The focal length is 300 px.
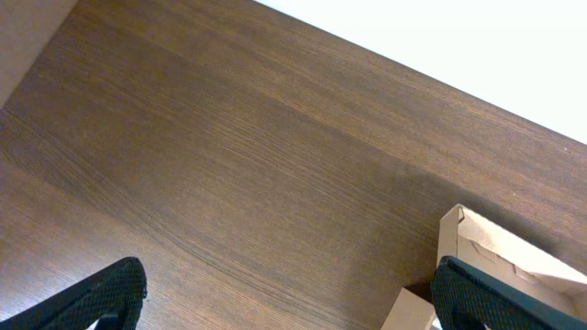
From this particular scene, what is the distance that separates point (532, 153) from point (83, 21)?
2.541 ft

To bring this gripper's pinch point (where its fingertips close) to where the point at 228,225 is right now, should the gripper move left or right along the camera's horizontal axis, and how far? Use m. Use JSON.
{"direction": "left", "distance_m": 0.096}

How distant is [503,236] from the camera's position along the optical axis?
15.40 inches

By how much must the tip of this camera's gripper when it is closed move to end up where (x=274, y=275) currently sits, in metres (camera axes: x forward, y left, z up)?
(0.332, 0.027, -0.124)

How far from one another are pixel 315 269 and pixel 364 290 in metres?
0.076

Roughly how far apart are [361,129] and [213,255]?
29.4 centimetres

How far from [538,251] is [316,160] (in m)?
0.317

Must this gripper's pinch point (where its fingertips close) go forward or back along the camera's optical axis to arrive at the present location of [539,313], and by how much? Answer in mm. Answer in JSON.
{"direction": "back", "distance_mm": 36}

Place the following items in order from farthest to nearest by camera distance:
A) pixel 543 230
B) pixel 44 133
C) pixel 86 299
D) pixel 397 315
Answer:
pixel 44 133 → pixel 543 230 → pixel 397 315 → pixel 86 299

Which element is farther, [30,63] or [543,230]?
[30,63]

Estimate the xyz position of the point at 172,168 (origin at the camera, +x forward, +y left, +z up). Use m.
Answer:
(0.459, 0.188, -0.004)

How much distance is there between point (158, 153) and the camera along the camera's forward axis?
18.27 inches

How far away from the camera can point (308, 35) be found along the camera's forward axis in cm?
50.3

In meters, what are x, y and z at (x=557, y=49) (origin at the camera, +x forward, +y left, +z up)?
(0.341, -0.304, 0.134)

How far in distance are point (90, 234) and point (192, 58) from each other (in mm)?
317

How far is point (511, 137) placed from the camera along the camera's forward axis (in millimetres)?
465

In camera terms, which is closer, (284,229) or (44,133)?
(284,229)

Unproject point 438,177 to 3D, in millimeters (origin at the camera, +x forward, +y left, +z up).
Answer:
(453, -221, -18)

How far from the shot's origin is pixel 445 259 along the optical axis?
0.090 metres

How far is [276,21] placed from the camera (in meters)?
0.508

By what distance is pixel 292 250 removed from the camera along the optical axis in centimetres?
43.4

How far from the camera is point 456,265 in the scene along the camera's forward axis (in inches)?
3.30

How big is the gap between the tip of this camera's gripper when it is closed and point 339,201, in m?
0.359

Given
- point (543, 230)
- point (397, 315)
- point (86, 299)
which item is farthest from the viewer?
point (543, 230)

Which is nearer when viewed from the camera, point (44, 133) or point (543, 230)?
point (543, 230)

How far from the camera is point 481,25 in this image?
1.172ft

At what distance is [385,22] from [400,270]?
0.358 m
